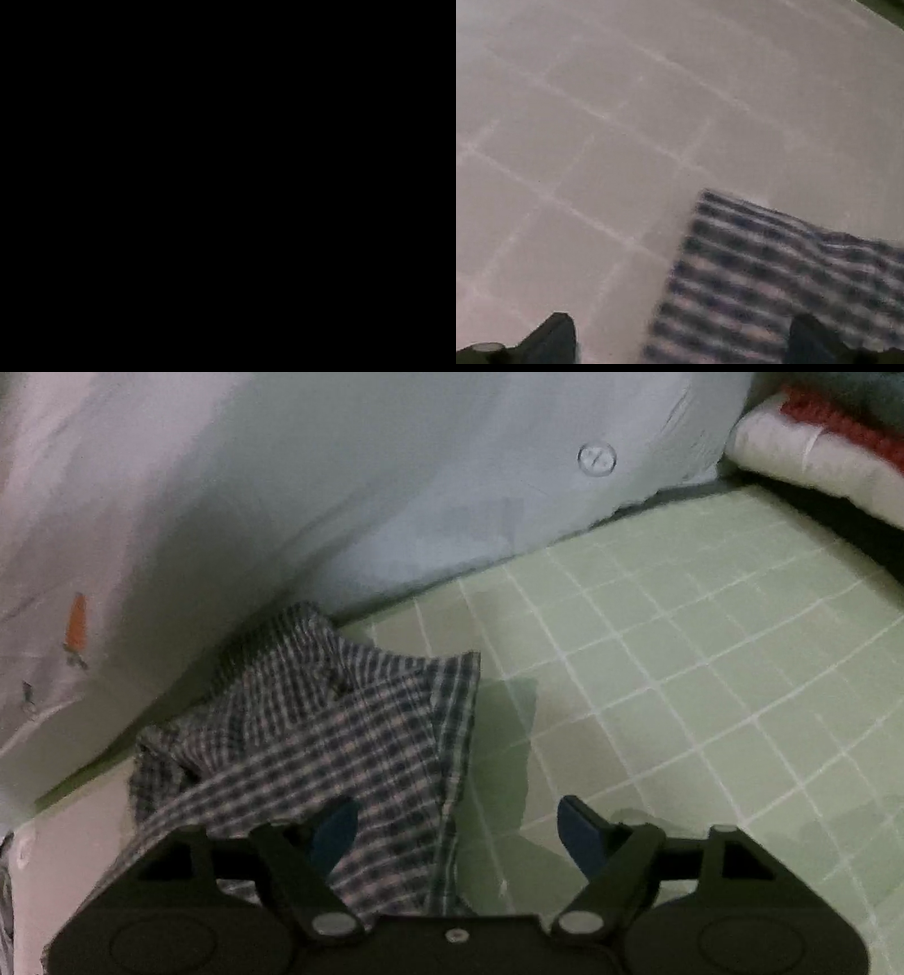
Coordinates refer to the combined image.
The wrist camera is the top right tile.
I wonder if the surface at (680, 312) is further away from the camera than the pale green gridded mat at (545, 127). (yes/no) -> no
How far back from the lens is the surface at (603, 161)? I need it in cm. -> 20.7 centimeters
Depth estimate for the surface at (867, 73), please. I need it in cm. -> 28.4 centimeters
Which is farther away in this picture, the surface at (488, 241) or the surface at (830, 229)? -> the surface at (830, 229)
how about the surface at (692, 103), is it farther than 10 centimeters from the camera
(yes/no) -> yes
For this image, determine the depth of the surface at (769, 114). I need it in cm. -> 24.4 centimeters
